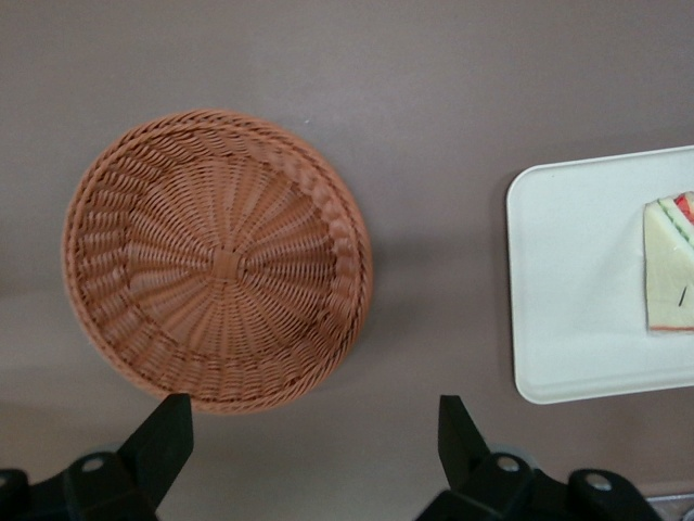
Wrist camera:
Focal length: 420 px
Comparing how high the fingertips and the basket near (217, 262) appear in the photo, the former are lower.
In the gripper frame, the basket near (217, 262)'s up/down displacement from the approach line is 0.011 meters up.
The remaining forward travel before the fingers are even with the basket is 0.277 meters.
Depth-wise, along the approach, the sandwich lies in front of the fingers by 0.254 meters.
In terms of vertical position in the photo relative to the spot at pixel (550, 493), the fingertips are further up.
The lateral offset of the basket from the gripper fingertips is 0.123 meters left.
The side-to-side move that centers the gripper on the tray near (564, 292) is 0.247 meters right.
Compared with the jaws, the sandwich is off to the right.
